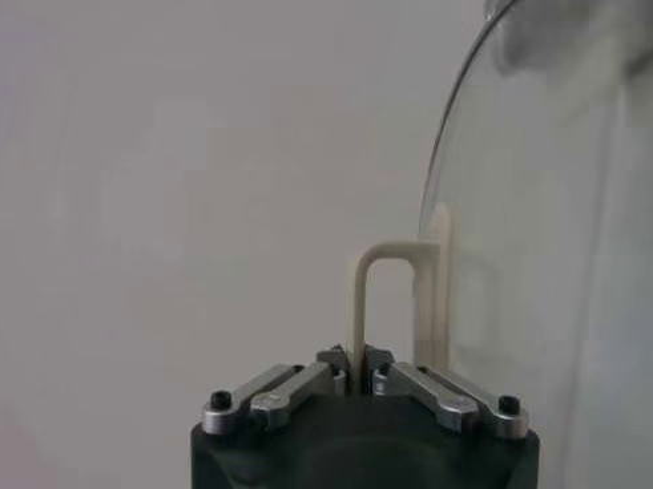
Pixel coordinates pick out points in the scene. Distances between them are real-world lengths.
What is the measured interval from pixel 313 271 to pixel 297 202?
9.8 centimetres

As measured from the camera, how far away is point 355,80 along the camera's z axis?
59.6 cm

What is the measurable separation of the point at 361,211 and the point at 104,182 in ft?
1.238

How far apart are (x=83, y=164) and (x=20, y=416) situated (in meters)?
0.391

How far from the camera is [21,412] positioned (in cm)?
66.2

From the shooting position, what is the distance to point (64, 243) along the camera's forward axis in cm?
65.0

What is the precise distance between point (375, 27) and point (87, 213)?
490 mm

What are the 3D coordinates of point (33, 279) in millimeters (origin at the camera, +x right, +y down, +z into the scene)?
(-435, 52, 656)

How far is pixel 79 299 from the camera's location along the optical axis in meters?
0.649

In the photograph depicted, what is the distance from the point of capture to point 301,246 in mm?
607

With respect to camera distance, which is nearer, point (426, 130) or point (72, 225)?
point (426, 130)

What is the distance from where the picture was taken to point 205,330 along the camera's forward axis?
2.056ft

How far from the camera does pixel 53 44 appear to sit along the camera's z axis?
645 millimetres

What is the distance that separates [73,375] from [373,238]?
0.486 m

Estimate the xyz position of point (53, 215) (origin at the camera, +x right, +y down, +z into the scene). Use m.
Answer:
(-0.403, -0.042, 0.652)

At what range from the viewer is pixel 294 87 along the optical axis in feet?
1.990

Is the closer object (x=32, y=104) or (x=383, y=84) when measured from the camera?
(x=383, y=84)

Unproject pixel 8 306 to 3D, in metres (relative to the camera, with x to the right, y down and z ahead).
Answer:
(-0.477, 0.093, 0.661)

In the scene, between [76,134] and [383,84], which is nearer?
[383,84]

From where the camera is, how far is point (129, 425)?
0.644 metres

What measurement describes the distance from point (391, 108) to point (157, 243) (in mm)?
381
